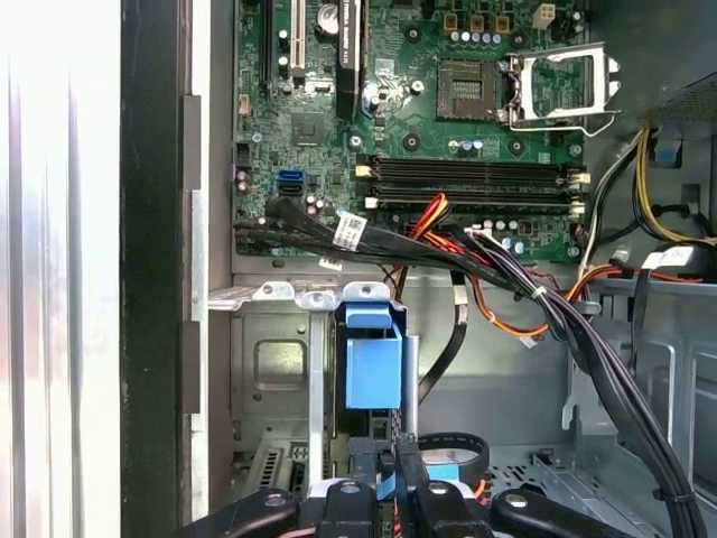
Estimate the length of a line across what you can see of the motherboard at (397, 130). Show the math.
Actual size ≈ 24.1 cm
Edges: (234, 130), (580, 130)
Size in pixels = 580 − 234 = 346 px
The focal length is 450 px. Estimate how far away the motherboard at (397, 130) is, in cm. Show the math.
Depth = focal length × actual size ÷ size in pixels = 450 × 24.1 ÷ 346 = 31.3 cm
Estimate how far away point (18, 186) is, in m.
0.303
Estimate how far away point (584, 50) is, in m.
0.293
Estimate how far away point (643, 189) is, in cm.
29.5
